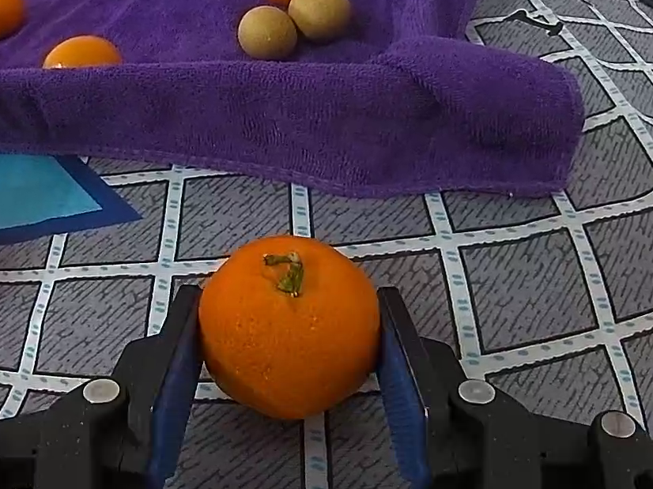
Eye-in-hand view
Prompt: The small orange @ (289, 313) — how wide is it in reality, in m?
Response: Around 0.038 m, I'd say.

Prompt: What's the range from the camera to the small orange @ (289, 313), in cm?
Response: The camera is 9.5 cm from the small orange @ (289, 313).

